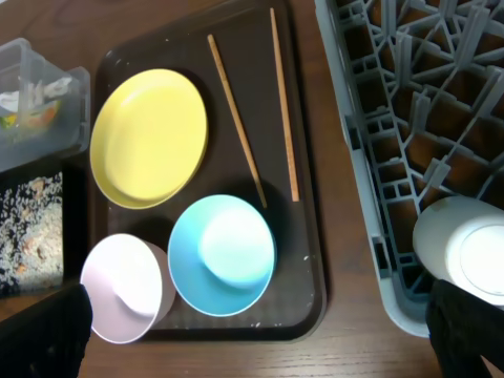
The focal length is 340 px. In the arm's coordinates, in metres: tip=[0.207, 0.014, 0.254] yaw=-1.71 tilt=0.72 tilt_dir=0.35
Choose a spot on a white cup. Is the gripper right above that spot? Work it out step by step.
White cup: at (125, 277)
Where the gripper would land: (355, 271)
Offset right in the image ~ -0.277 m
Offset up in the image ~ -0.014 m
Image right, in the arm's axes = (cos(yaw), sin(yaw)) = (cos(-1.71), sin(-1.71)) = (-0.139, -0.990)
Image up, in the arm's axes = (-sin(yaw), cos(yaw)) = (0.990, -0.139)
Move = offset right * image right + offset up * image up = -0.277 * (-0.139, -0.990) + (-0.014) * (0.990, -0.139) = (0.025, 0.276) m
Target = tip + move = (0.207, 0.014) + (0.025, 0.276) = (0.232, 0.290) m
Distance to move = sqrt(0.025**2 + 0.276**2) = 0.277 m
Lined up (within 0.02 m)? 0.277 >= 0.02, so no
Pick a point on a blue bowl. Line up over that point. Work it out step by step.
Blue bowl: at (221, 242)
Where the gripper would land: (355, 271)
Offset right in the image ~ -0.143 m
Offset up in the image ~ 0.029 m
Image right, in the arm's axes = (cos(yaw), sin(yaw)) = (cos(-1.71), sin(-1.71)) = (-0.139, -0.990)
Image up, in the arm's axes = (-sin(yaw), cos(yaw)) = (0.990, -0.139)
Move = offset right * image right + offset up * image up = -0.143 * (-0.139, -0.990) + 0.029 * (0.990, -0.139) = (0.049, 0.138) m
Target = tip + move = (0.207, 0.014) + (0.049, 0.138) = (0.256, 0.152) m
Distance to move = sqrt(0.049**2 + 0.138**2) = 0.146 m
Lined up before moving (within 0.02 m)? 0.146 >= 0.02, so no
